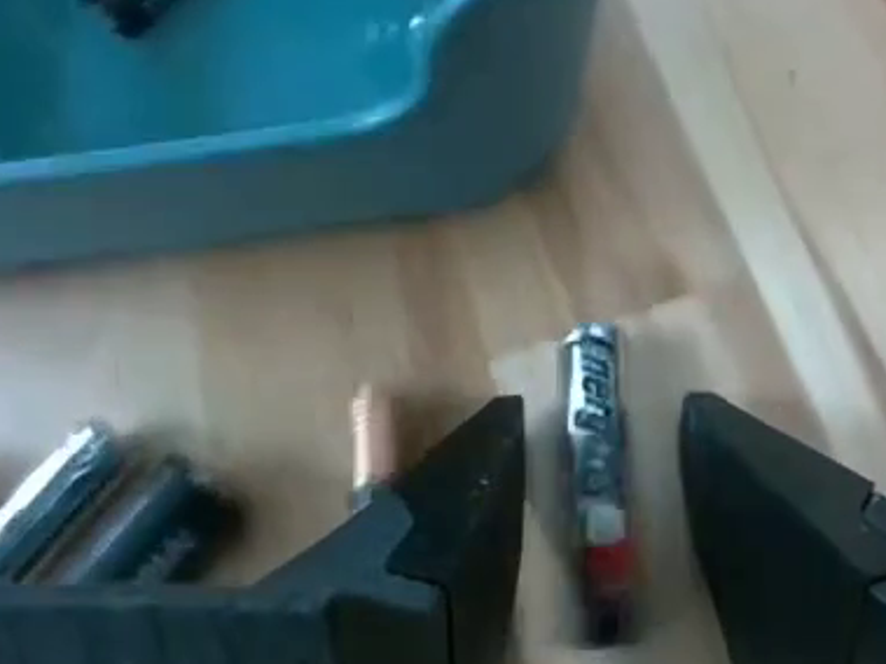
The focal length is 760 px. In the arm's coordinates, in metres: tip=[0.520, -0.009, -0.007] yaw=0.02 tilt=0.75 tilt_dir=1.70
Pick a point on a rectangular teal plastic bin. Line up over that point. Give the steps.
Rectangular teal plastic bin: pixel (496, 61)
Where the gripper would land: (614, 433)
Gap right in the image ≈ -0.011 m
Gap up in the image ≈ 0.033 m
Image right, in the arm's axes = (cos(yaw), sin(yaw)) = (cos(0.02), sin(0.02)) = (1.000, 0.020)
Image up, in the arm's axes = (-sin(yaw), cos(yaw)) = (-0.020, 1.000)
Move = gap right × image right + gap up × image up = -0.011 × (1.000, 0.020) + 0.033 × (-0.020, 1.000) = (-0.012, 0.033) m
New position = tip + move = (0.520, -0.009) + (-0.012, 0.033) = (0.508, 0.024) m
Distance to move = √((-0.012)² + 0.033²) = 0.035 m
Lined up to begin with (within 0.02 m)? 0.035 ≥ 0.02, so no
